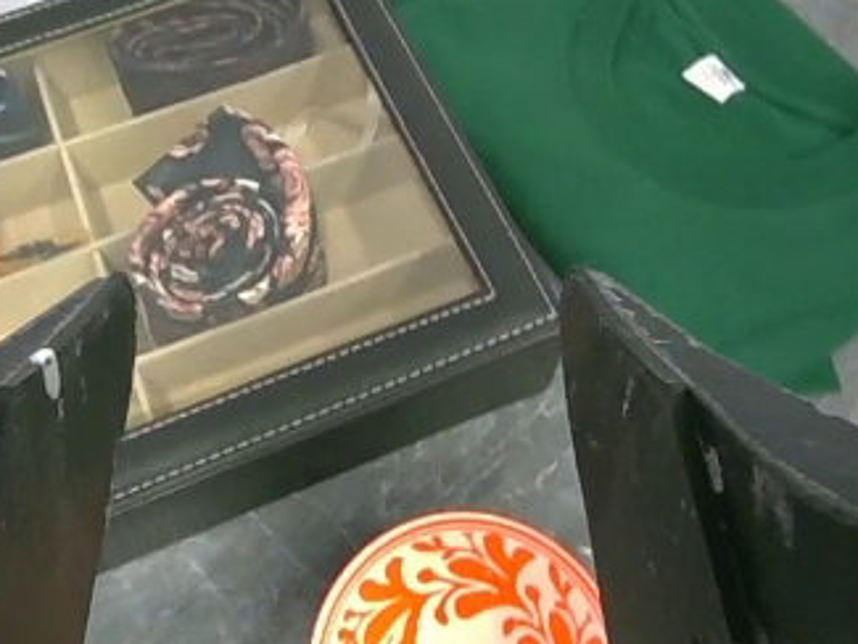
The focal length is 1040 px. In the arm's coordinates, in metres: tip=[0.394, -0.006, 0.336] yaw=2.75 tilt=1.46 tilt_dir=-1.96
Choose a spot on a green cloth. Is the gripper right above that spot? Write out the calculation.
Green cloth: pixel (780, 212)
Going straight down, the gripper lands at: (386, 639)
Gap right in the picture ≈ 0.190 m
Gap up in the picture ≈ 0.185 m
Picture right, in the arm's axes = (cos(yaw), sin(yaw)) = (cos(2.75), sin(2.75)) = (-0.924, 0.382)
Picture up, in the arm's axes = (-sin(yaw), cos(yaw)) = (-0.382, -0.924)
Move = gap right * picture right + gap up * picture up = 0.190 * (-0.924, 0.382) + 0.185 * (-0.382, -0.924) = (-0.246, -0.098) m
Goal = tip + move = (0.394, -0.006) + (-0.246, -0.098) = (0.148, -0.104) m
Length of the move = sqrt((-0.246)^2 + (-0.098)^2) = 0.265 m
Lined up (within 0.02 m)? 0.265 >= 0.02, so no
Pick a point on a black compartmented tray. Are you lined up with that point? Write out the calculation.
Black compartmented tray: pixel (217, 125)
Going straight down, the gripper lands at: (386, 639)
Gap right in the picture ≈ -0.072 m
Gap up in the picture ≈ 0.206 m
Picture right, in the arm's axes = (cos(yaw), sin(yaw)) = (cos(2.75), sin(2.75)) = (-0.924, 0.382)
Picture up, in the arm's axes = (-sin(yaw), cos(yaw)) = (-0.382, -0.924)
Move = gap right * picture right + gap up * picture up = -0.072 * (-0.924, 0.382) + 0.206 * (-0.382, -0.924) = (-0.012, -0.218) m
Goal = tip + move = (0.394, -0.006) + (-0.012, -0.218) = (0.382, -0.224) m
Length of the move = sqrt((-0.012)^2 + (-0.218)^2) = 0.218 m
Lined up (within 0.02 m)? 0.218 >= 0.02, so no
